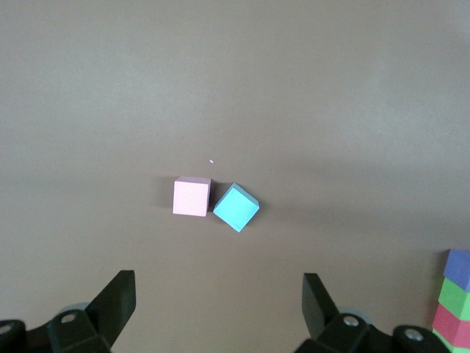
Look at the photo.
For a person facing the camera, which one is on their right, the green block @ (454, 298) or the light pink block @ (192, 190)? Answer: the light pink block
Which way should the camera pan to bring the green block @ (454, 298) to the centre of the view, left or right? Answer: right
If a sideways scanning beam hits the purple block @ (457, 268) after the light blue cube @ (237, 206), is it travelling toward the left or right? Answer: right
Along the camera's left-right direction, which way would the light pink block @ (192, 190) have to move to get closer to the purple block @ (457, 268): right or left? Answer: right
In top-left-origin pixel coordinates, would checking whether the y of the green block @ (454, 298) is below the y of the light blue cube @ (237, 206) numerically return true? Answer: no
